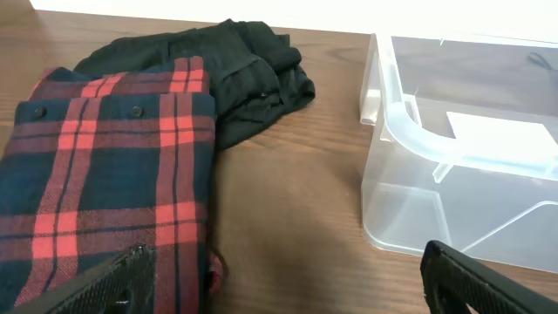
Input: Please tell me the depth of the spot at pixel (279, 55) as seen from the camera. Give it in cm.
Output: 36.7 centimeters
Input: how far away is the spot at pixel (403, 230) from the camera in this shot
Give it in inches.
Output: 8.7 inches
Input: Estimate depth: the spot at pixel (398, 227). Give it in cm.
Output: 21.8 centimeters
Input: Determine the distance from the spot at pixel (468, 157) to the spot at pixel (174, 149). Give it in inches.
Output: 7.7 inches
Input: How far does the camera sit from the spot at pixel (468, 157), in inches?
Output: 5.6 inches
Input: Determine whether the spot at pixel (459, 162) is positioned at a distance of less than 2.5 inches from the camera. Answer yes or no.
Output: no
